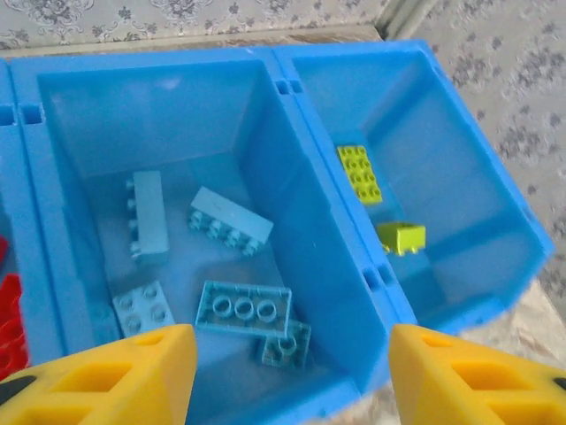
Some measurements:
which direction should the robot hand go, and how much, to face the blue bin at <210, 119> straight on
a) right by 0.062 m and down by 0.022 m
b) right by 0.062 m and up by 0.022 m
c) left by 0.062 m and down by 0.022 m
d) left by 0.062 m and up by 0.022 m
d) left by 0.062 m and up by 0.022 m
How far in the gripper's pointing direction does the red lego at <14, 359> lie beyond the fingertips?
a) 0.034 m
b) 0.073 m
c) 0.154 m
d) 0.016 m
b) 0.073 m
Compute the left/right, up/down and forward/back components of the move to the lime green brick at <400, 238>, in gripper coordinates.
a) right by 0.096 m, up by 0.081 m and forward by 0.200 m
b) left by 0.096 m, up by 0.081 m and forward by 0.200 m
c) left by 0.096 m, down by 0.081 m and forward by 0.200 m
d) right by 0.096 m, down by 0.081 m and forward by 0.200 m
d) right by 0.096 m, down by 0.081 m and forward by 0.200 m
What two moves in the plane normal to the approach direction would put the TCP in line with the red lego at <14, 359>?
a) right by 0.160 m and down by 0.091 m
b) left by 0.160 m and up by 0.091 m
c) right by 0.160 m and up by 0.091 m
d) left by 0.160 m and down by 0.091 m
d) left by 0.160 m and down by 0.091 m
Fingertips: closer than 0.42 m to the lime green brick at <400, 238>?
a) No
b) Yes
b) Yes
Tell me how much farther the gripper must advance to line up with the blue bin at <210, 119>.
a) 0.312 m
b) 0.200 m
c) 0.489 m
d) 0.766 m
b) 0.200 m
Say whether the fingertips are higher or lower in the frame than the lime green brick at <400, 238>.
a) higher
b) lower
b) lower
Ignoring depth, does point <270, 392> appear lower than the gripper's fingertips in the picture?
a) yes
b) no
a) yes
